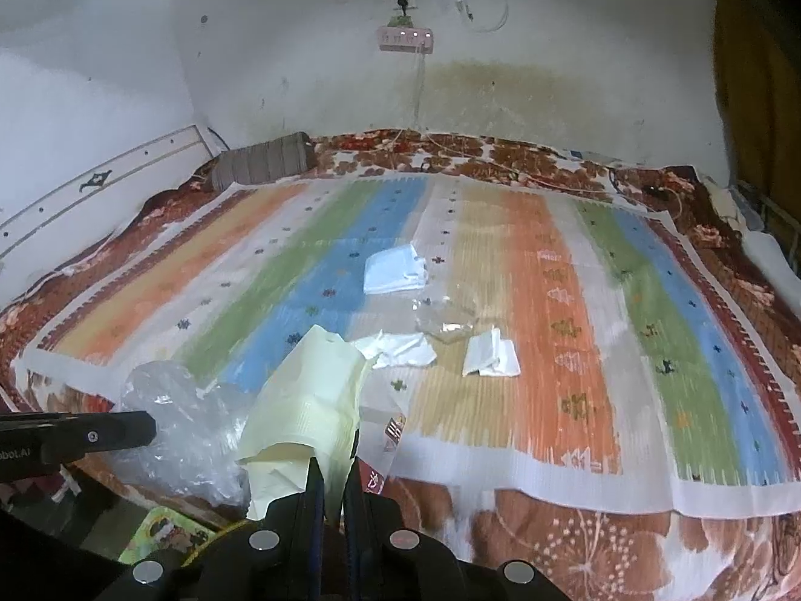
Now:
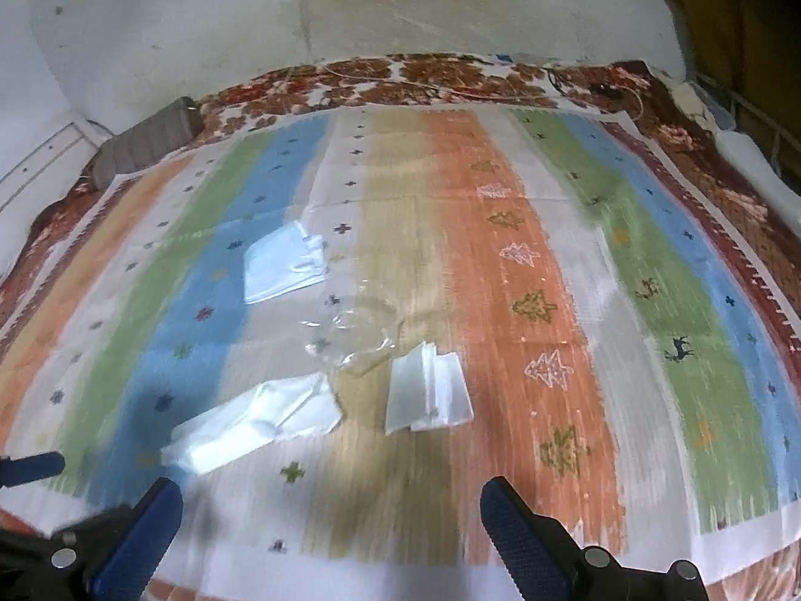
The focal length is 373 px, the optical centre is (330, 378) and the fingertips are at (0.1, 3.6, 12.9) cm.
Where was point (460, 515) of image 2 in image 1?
[509, 424]
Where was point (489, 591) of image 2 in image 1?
[528, 470]
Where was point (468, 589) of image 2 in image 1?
[514, 465]
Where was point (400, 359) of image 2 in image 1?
[474, 337]
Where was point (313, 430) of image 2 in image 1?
[415, 363]
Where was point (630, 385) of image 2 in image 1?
[627, 382]
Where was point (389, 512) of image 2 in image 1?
[463, 416]
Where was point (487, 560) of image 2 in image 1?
[526, 451]
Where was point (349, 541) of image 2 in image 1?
[435, 428]
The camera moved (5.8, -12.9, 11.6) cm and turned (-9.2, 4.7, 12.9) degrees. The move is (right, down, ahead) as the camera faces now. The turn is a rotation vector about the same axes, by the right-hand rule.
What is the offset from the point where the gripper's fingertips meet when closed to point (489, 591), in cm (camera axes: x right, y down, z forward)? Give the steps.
In image 1: (528, 470)
Lens distortion: too large to triangulate
Depth ~ 17.9 cm
Right of the camera ~ 9.4 cm
Down from the camera ~ 12.6 cm
Offset = (right, down, depth) - fingertips = (9.4, 12.6, 17.9) - (0.1, 3.6, 12.9) = (9.3, 9.0, 5.0) cm
Would closing now pinch that exact spot? no
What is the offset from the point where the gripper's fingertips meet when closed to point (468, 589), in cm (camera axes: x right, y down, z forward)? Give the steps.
In image 1: (514, 465)
Lens distortion: too large to triangulate
Depth ~ 18.2 cm
Right of the camera ~ 8.1 cm
Down from the camera ~ 12.4 cm
Offset = (right, down, depth) - fingertips = (8.1, 12.4, 18.2) - (0.1, 3.6, 12.9) = (8.0, 8.8, 5.3) cm
Would closing now pinch that exact spot? no
